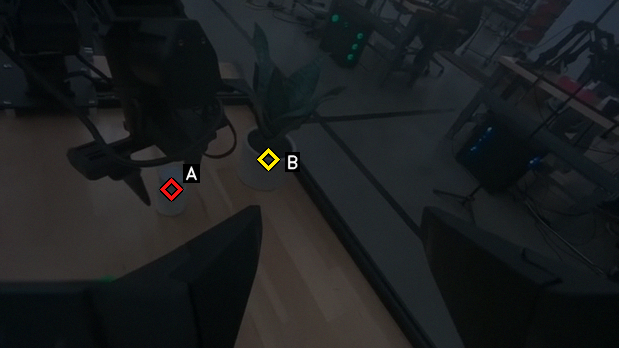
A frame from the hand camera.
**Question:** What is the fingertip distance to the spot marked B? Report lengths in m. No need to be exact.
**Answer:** 0.42

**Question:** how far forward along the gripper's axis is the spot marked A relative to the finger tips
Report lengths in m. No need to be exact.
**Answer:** 0.30

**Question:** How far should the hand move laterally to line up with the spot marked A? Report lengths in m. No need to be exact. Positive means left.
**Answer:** 0.20

